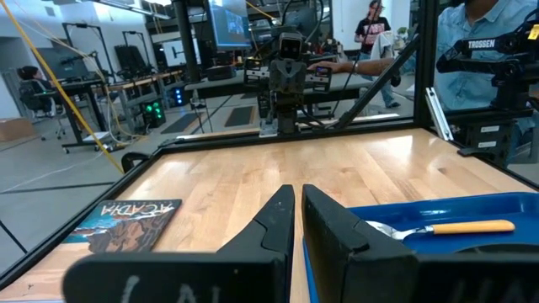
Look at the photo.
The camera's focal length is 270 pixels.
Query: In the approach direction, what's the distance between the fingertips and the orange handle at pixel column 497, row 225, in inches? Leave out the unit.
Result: 7.5
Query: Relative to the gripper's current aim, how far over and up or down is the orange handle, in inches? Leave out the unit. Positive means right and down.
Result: (10.7, 5.7)
